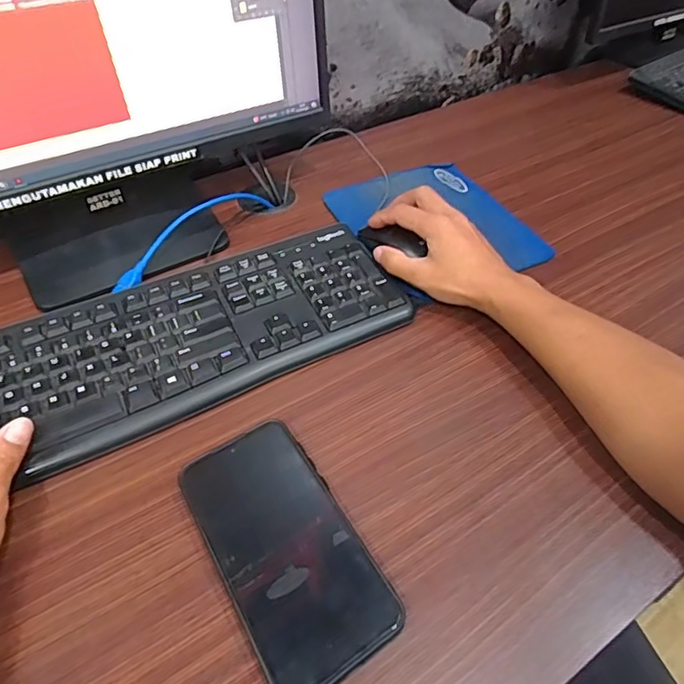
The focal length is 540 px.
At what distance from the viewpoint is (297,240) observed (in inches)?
21.35

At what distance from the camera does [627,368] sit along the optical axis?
1.201 feet

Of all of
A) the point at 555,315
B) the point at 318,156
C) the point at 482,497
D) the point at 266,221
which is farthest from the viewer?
the point at 318,156

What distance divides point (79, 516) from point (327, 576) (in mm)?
172

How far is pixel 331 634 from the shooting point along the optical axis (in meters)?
0.32

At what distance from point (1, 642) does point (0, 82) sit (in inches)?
15.51

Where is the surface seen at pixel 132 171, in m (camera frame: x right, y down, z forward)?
(-0.200, -0.166, 0.521)

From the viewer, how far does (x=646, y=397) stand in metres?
0.35

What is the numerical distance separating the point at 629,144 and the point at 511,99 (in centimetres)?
21.9

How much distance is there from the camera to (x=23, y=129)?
0.46m

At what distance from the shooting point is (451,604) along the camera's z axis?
0.33 meters

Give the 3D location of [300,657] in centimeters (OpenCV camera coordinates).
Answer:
(-2.1, 16.7, 30.9)

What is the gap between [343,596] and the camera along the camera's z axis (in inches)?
12.80

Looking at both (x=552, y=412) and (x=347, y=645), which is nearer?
(x=347, y=645)

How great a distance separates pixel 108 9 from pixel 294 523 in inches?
16.69

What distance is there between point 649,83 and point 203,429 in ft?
2.61

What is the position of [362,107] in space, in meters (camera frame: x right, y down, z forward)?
(0.031, -0.337, 0.751)

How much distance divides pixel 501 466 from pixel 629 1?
0.86 m

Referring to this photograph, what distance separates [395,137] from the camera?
0.79 meters

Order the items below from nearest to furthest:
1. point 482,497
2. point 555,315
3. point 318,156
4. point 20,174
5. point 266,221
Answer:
point 482,497
point 555,315
point 20,174
point 266,221
point 318,156

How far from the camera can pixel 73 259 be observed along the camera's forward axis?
21.55 inches

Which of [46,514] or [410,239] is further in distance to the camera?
[410,239]

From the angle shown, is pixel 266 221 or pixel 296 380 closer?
pixel 296 380
